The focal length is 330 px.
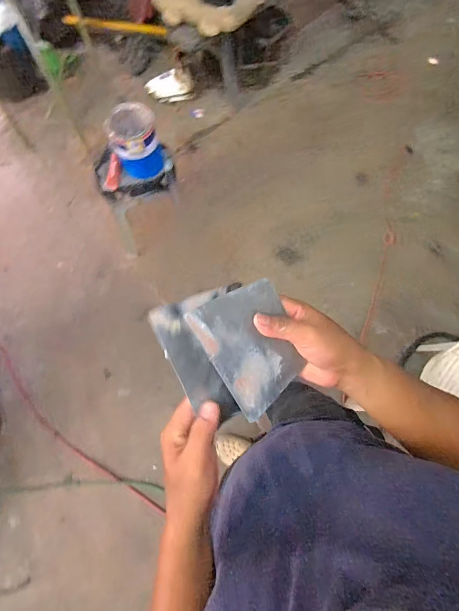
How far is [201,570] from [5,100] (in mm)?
2467

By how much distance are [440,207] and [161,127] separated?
5.601 feet

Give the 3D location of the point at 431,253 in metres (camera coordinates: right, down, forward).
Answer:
(1.078, -0.278, 1.750)

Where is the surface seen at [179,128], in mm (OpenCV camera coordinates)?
(-324, -1140, 2107)

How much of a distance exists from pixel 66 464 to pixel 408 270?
75.40 inches

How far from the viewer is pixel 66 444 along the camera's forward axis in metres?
1.43

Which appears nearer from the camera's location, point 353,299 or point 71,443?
point 71,443

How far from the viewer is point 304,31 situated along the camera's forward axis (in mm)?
2111

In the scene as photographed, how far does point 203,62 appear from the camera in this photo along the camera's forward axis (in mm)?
1884

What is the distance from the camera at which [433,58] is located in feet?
7.04

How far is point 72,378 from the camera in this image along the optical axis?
155.6 cm

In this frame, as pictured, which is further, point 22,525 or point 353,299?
point 353,299

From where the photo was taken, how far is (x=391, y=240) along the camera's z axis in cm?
177.3

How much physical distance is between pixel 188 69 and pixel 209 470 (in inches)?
87.13

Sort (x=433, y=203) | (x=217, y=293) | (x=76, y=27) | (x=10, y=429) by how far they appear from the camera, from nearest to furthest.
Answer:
(x=217, y=293)
(x=10, y=429)
(x=433, y=203)
(x=76, y=27)

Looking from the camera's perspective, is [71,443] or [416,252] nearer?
[71,443]

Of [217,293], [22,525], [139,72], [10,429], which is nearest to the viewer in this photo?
[217,293]

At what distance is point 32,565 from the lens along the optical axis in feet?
4.29

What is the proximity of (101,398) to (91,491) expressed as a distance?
15.47 inches

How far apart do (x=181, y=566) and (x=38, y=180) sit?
6.741 feet

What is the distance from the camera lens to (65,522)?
4.504ft

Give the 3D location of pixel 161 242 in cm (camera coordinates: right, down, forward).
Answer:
(-32.6, -30.4, 157.8)

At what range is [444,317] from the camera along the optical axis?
5.354 ft
